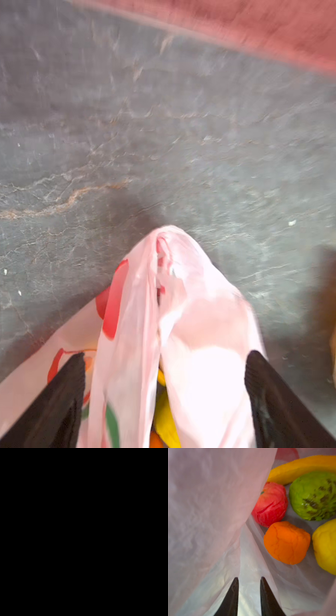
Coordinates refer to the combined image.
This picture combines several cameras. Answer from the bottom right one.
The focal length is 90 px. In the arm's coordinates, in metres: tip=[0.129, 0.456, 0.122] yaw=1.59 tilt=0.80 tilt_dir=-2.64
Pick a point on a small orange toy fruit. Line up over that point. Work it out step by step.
Small orange toy fruit: pixel (286, 542)
Spot straight below the gripper: (268, 568)
Offset right in the picture: about 0.039 m
Offset up in the picture: about 0.040 m
Picture right, in the arm's axes = (cos(yaw), sin(yaw)) = (cos(1.59), sin(1.59)) = (-0.019, 1.000)
Picture up, in the arm's axes = (-sin(yaw), cos(yaw)) = (-1.000, -0.019)
Move = offset right * picture right + offset up * picture up = 0.039 * (-0.019, 1.000) + 0.040 * (-1.000, -0.019) = (-0.041, 0.038) m
Target = tip + move = (0.129, 0.456) + (-0.041, 0.038) = (0.088, 0.494) m
Distance to move = sqrt((-0.041)^2 + 0.038^2) = 0.056 m
Lined up before the move (within 0.02 m)? 0.056 >= 0.02, so no
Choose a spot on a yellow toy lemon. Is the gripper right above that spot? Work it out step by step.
Yellow toy lemon: pixel (331, 545)
Spot straight below the gripper: (268, 568)
Offset right in the picture: about 0.089 m
Offset up in the picture: about 0.035 m
Picture right, in the arm's axes = (cos(yaw), sin(yaw)) = (cos(1.59), sin(1.59)) = (-0.019, 1.000)
Picture up, in the arm's axes = (-sin(yaw), cos(yaw)) = (-1.000, -0.019)
Move = offset right * picture right + offset up * picture up = 0.089 * (-0.019, 1.000) + 0.035 * (-1.000, -0.019) = (-0.037, 0.088) m
Target = tip + move = (0.129, 0.456) + (-0.037, 0.088) = (0.092, 0.544) m
Distance to move = sqrt((-0.037)^2 + 0.088^2) = 0.095 m
Lined up (within 0.02 m)? 0.095 >= 0.02, so no
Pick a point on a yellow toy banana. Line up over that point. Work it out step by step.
Yellow toy banana: pixel (318, 463)
Spot straight below the gripper: (268, 568)
Offset right in the picture: about 0.094 m
Offset up in the picture: about 0.153 m
Picture right, in the arm's axes = (cos(yaw), sin(yaw)) = (cos(1.59), sin(1.59)) = (-0.019, 1.000)
Picture up, in the arm's axes = (-sin(yaw), cos(yaw)) = (-1.000, -0.019)
Move = offset right * picture right + offset up * picture up = 0.094 * (-0.019, 1.000) + 0.153 * (-1.000, -0.019) = (-0.155, 0.091) m
Target = tip + move = (0.129, 0.456) + (-0.155, 0.091) = (-0.026, 0.547) m
Distance to move = sqrt((-0.155)^2 + 0.091^2) = 0.180 m
Lined up before the move (within 0.02 m)? 0.180 >= 0.02, so no
